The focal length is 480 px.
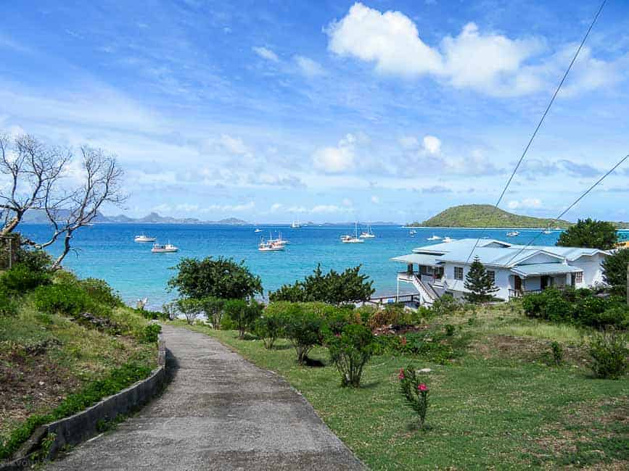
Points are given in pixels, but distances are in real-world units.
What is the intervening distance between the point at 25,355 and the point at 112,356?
2.00 meters

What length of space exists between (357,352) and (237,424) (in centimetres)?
334

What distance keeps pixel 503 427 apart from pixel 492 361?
6035 mm

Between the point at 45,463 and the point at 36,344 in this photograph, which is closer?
the point at 45,463

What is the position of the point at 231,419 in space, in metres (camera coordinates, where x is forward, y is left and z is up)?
(7.41, 1.28, -2.87)

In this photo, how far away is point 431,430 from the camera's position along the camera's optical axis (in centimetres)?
659

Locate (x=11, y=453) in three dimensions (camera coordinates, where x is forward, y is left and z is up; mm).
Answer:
(5070, 3226, -2319)

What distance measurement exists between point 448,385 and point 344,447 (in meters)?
4.13

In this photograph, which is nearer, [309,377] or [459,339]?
[309,377]

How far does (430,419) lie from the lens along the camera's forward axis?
23.5 ft

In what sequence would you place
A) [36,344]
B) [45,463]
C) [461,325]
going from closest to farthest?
1. [45,463]
2. [36,344]
3. [461,325]

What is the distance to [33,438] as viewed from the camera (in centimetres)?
536

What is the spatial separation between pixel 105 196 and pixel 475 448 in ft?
80.8

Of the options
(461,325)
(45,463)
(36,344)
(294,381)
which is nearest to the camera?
(45,463)

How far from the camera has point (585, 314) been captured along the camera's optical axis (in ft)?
54.7

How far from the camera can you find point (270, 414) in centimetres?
782

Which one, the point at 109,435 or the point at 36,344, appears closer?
the point at 109,435

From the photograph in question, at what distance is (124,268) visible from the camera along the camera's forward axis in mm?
73125

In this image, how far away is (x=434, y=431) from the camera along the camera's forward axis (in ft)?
21.4

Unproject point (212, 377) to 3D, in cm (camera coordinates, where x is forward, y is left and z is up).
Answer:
(1073, 230, -321)

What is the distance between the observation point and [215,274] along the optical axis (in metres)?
27.0

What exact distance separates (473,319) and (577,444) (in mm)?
13981

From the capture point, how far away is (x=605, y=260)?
1396 inches
